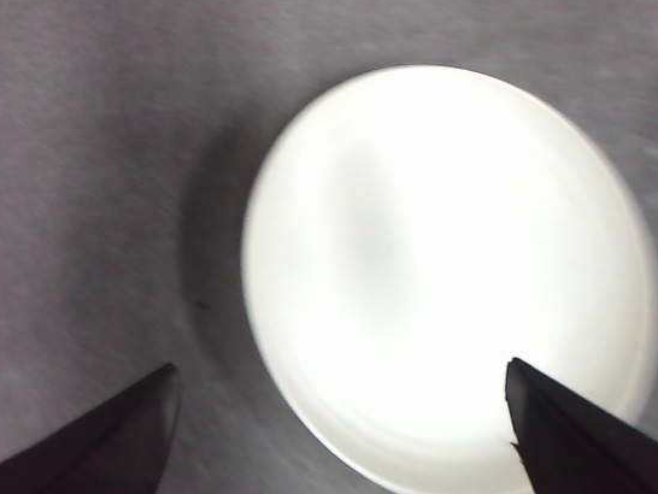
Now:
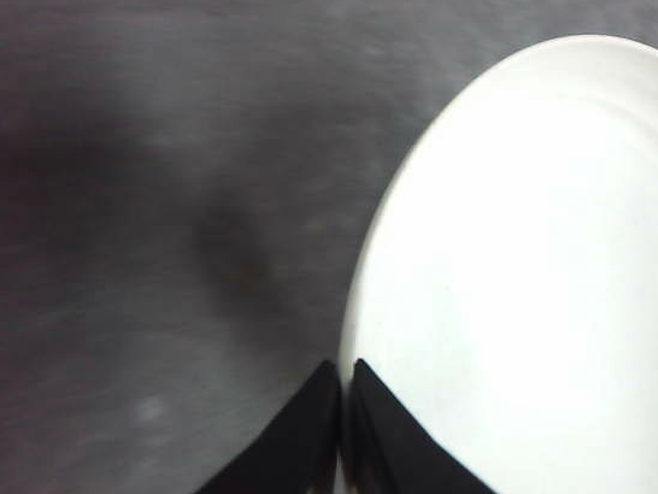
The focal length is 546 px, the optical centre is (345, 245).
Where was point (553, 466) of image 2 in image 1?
out of view
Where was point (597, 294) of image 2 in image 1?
out of view
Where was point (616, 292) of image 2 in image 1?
out of view
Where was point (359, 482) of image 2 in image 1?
on the gripper
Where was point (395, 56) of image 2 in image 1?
out of view
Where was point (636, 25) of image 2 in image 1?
out of view
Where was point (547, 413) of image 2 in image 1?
out of view
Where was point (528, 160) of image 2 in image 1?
out of view
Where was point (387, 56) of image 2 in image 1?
out of view
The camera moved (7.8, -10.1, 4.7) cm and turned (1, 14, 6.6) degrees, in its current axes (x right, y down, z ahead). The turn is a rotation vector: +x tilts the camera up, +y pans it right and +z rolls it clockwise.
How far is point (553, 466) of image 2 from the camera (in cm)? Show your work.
Match in image 1: out of view, so can't triangulate
Estimated depth ~ 15.8 cm
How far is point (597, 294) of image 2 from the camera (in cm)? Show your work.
Match in image 1: out of view, so can't triangulate
Estimated depth ~ 17.3 cm
